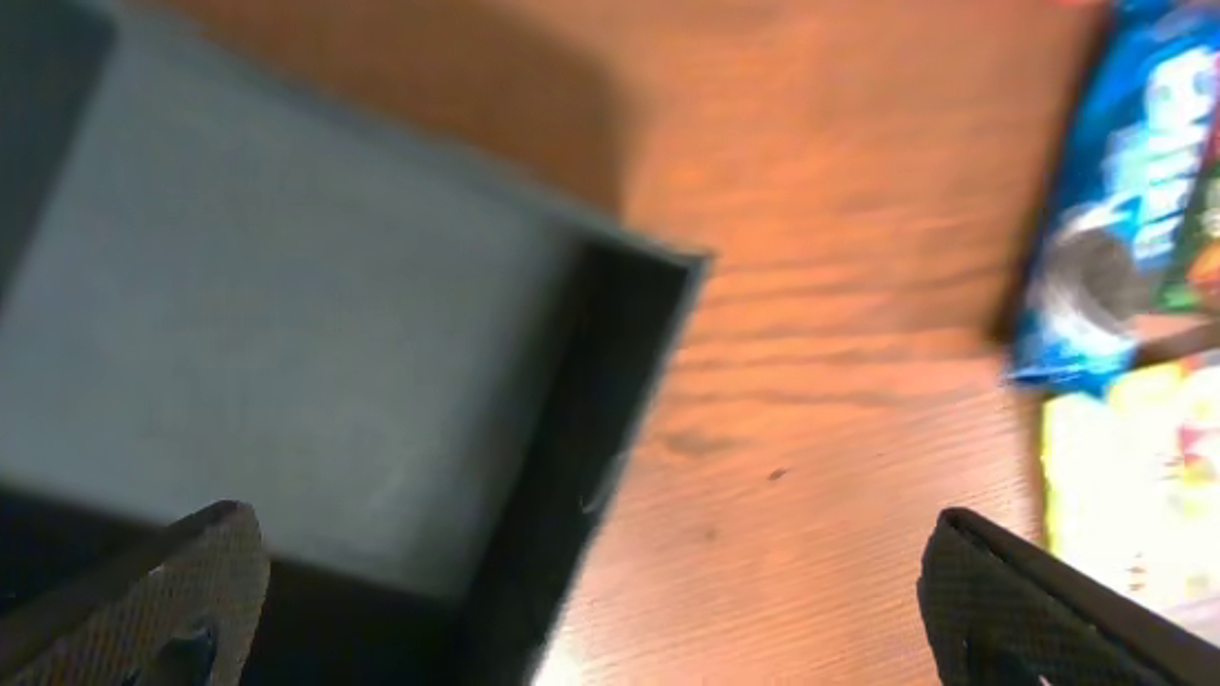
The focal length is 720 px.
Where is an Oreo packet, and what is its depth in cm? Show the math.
Pixel: (1136, 142)
Edges: (1051, 385), (1189, 2)
Size in pixels = √((1189 - 1051)² + (385 - 2)²) = 407 px
Actual size ≈ 18.2 cm
Distance from the camera = focal length · actual size / size in pixels = 720 · 18.2 / 407 = 32.2 cm
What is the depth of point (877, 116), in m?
0.308
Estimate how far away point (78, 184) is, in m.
0.226
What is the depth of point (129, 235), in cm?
23.1
